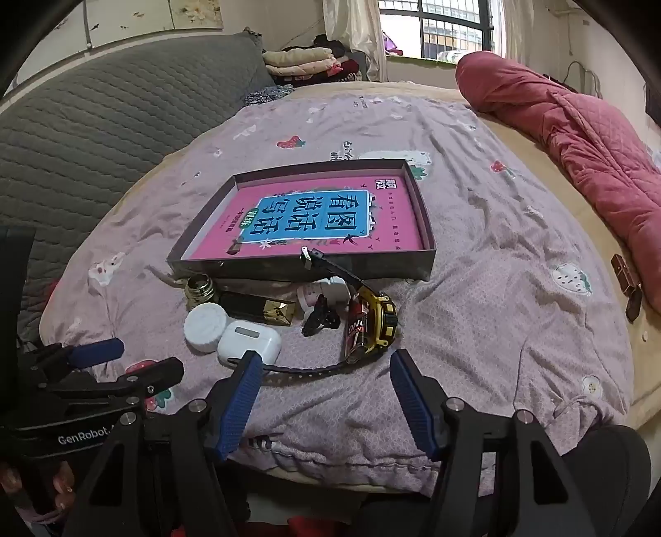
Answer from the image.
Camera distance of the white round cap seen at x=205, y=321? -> 22.9 centimeters
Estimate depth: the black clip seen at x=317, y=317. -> 22.9 centimeters
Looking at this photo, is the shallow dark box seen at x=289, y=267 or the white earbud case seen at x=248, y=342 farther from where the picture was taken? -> the shallow dark box
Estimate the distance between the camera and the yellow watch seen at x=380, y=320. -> 19.5 centimeters
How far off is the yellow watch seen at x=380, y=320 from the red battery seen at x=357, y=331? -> 2.1 centimeters
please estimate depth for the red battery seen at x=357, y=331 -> 19.1 centimeters
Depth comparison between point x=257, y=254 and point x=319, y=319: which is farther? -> point x=257, y=254
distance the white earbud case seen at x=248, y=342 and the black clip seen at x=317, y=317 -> 6.6 centimeters
